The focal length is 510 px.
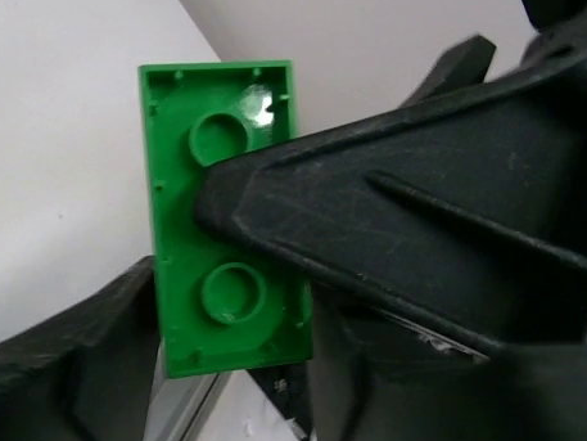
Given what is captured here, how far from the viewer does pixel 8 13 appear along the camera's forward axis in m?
0.424

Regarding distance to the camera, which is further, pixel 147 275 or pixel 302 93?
pixel 302 93

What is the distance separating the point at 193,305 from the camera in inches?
4.12

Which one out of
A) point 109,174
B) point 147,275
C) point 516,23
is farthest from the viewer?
point 516,23

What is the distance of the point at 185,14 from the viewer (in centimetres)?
68.7

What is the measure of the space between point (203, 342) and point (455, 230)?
57 mm

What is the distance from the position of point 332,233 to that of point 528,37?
2.094 feet

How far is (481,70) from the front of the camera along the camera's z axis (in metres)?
0.177

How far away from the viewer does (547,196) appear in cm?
11.3

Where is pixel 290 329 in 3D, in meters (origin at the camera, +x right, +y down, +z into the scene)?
(-0.001, 0.024, 0.112)

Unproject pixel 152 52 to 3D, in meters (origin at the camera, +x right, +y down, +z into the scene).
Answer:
(-0.167, -0.199, 0.581)

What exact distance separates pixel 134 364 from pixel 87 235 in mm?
316

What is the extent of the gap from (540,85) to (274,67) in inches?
2.15

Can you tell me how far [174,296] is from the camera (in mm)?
104

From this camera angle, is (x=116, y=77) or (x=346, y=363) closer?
(x=346, y=363)

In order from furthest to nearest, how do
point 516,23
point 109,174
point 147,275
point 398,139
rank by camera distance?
point 516,23 → point 109,174 → point 147,275 → point 398,139

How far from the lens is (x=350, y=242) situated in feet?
0.332

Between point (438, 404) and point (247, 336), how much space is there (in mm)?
66

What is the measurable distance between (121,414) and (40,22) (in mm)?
465

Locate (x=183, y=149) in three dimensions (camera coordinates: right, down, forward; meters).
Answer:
(-0.023, -0.015, 0.103)

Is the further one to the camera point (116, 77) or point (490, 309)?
point (116, 77)

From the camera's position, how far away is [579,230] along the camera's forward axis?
4.30 inches

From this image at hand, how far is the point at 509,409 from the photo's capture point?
38 millimetres
